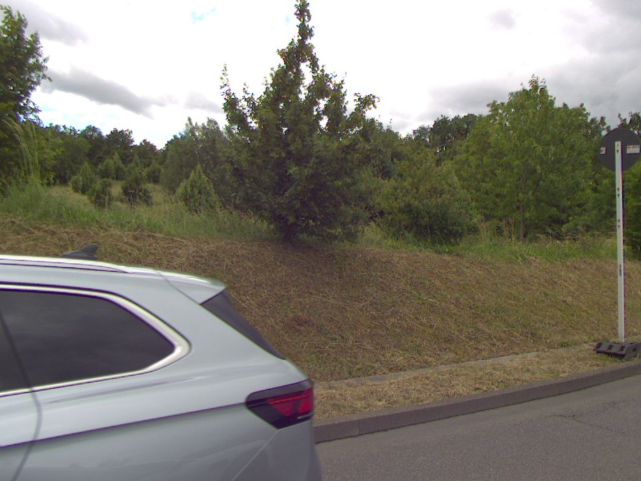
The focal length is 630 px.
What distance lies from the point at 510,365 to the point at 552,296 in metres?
4.32

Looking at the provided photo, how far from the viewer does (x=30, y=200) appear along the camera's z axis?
800cm

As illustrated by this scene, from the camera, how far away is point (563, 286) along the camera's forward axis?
12.3 meters

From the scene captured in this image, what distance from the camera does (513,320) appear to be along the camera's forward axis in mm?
10026

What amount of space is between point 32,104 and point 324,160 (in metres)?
6.04

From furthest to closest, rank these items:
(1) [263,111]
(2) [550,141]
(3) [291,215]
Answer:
(2) [550,141] → (3) [291,215] → (1) [263,111]

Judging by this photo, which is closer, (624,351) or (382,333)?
(382,333)

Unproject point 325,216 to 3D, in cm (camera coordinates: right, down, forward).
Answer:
(8, -37, 1022)

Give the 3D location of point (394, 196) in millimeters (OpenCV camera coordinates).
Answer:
(1431, -822, 12275)

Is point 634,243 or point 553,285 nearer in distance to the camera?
point 553,285

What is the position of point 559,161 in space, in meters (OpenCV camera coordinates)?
(6.29, -2.01, 16.84)

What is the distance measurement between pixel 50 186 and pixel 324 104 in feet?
13.2

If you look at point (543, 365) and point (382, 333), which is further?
point (543, 365)

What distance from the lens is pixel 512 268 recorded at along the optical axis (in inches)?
476

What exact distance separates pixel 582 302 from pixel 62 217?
357 inches

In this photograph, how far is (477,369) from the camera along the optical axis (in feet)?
23.7

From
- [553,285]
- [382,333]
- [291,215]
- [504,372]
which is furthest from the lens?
[553,285]

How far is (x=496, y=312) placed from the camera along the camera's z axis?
1011 cm

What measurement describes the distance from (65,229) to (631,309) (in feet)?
34.5

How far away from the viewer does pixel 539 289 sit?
1166 cm

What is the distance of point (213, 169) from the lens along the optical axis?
70918 mm

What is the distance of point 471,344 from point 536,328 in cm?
175

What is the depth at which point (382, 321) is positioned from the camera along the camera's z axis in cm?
280
